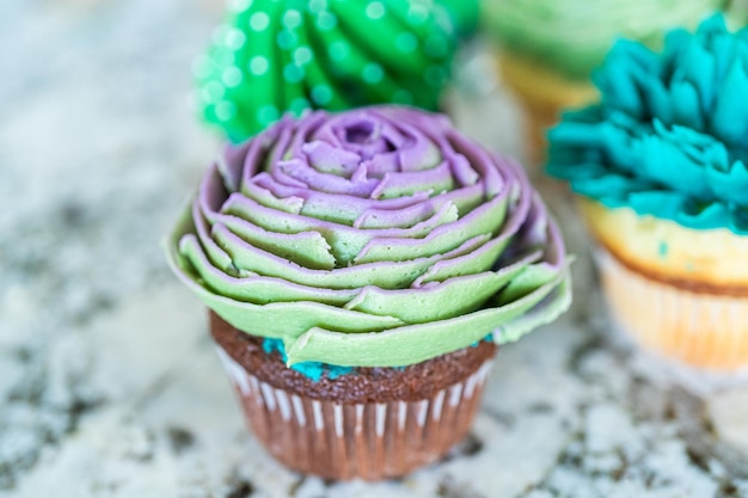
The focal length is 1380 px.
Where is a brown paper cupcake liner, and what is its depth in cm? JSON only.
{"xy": [355, 428], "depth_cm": 29.6}
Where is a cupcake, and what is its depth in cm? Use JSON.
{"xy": [365, 282], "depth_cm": 27.5}
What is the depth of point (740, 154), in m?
0.299
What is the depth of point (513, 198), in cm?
29.7
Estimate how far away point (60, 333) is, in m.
0.351
